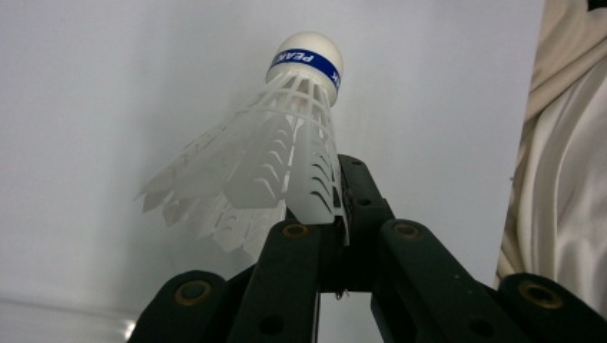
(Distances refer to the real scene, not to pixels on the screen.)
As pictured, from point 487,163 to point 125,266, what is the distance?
0.257 metres

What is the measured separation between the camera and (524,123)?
0.266 metres

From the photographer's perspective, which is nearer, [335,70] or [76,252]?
[335,70]

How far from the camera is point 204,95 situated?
0.678 feet

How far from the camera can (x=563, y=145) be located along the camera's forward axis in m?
0.240

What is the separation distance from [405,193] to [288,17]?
14.4cm

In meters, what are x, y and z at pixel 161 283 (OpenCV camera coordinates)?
(-0.096, 0.075, 0.207)

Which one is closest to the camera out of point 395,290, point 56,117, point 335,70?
point 395,290

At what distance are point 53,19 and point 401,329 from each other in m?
0.264

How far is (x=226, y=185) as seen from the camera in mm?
87

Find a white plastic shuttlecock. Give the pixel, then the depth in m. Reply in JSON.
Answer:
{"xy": [287, 159], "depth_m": 0.084}

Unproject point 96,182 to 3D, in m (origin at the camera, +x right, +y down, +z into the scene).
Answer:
(-0.137, 0.007, 0.204)

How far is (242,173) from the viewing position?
8.6 centimetres

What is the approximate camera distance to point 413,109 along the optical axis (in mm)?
213

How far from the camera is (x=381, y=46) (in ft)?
0.693

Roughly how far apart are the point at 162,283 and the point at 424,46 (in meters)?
0.240

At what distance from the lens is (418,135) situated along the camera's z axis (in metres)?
0.214

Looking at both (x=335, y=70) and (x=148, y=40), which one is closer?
(x=335, y=70)
